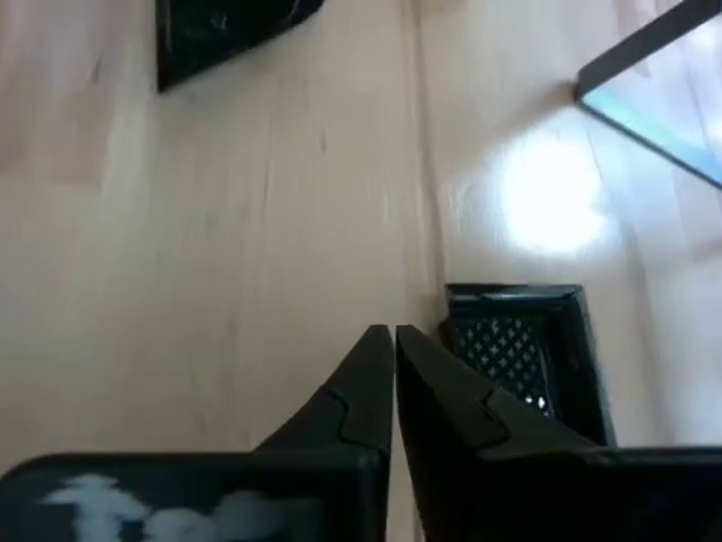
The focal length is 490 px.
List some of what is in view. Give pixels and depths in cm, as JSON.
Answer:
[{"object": "square plate", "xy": [518, 354], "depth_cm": 16.4}]

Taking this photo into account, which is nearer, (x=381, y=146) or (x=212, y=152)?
(x=212, y=152)

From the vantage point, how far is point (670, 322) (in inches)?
8.65

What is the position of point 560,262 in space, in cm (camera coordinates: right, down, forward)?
(7.8, -0.3, 19.2)

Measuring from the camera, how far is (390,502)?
13.1cm

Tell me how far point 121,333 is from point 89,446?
0.02 meters

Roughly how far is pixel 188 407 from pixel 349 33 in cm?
13.1

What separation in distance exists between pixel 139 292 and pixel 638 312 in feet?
0.64

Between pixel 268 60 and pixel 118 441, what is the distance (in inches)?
4.43

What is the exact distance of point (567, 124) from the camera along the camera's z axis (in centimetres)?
22.0

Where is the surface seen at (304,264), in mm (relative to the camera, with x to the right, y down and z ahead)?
(-16, -2, 137)

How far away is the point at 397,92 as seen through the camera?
0.565 ft

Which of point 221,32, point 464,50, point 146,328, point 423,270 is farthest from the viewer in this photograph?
point 464,50

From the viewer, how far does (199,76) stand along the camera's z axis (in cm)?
13.5

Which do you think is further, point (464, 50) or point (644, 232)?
point (644, 232)

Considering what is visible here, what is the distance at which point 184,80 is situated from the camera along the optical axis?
0.434ft

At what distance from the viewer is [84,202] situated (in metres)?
0.11

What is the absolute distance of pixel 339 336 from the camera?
5.36 inches
